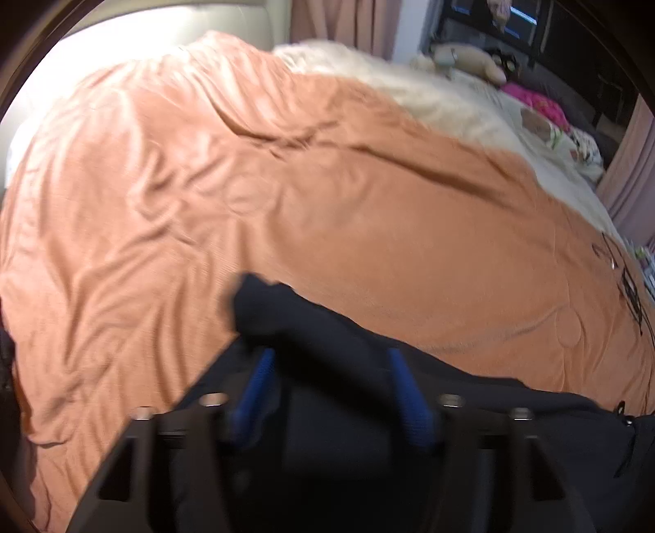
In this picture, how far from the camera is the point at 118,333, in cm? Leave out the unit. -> 14.8
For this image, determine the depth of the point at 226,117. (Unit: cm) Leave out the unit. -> 28.1
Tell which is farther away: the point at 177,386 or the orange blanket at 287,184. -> orange blanket at 287,184
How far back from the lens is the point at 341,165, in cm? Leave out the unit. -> 26.4
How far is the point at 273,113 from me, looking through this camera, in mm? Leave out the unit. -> 315
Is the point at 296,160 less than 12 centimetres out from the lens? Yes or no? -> no
